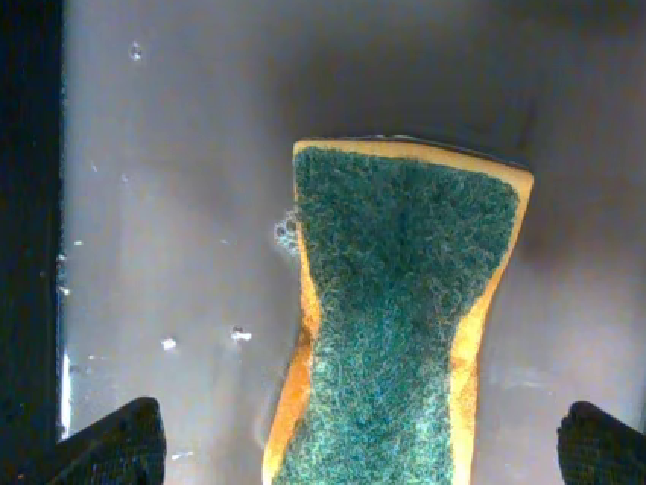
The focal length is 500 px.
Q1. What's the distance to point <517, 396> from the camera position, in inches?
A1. 5.2 inches

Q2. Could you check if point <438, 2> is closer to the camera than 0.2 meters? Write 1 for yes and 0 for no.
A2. 1

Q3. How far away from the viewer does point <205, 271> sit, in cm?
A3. 14.6 centimeters

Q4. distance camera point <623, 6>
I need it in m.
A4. 0.113 meters

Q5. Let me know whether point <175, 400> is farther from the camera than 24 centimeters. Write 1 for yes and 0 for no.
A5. 0

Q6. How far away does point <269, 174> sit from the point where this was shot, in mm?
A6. 138 millimeters

